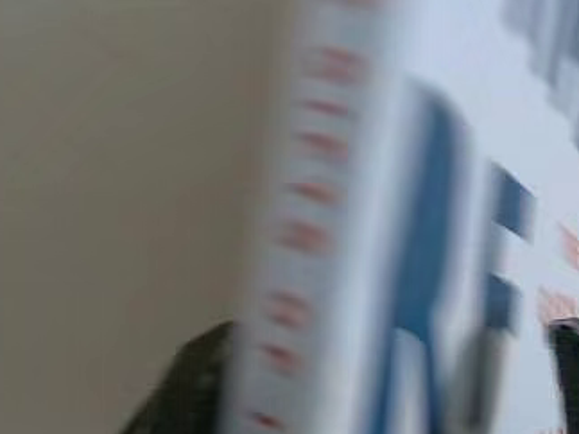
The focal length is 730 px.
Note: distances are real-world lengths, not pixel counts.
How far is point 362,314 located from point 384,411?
0.012 metres

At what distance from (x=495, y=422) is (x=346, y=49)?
64mm

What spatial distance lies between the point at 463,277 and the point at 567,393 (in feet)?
0.066

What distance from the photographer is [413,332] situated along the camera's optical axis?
0.268ft

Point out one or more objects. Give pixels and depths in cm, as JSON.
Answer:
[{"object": "book", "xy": [440, 287], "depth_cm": 8.8}]

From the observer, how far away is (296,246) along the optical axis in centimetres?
7.1

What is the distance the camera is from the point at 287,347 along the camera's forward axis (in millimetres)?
70

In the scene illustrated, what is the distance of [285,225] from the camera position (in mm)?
72

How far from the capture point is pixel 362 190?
71 millimetres

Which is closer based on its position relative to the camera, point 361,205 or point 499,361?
point 361,205

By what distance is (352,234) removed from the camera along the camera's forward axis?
7.1cm

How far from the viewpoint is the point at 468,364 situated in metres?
0.098

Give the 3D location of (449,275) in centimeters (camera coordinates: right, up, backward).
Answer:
(2.0, -0.7, -9.1)

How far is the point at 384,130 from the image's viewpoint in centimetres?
7.2

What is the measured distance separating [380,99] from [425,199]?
15 millimetres

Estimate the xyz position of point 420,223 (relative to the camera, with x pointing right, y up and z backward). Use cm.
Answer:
(1.5, -0.1, -8.1)

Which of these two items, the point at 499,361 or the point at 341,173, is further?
the point at 499,361
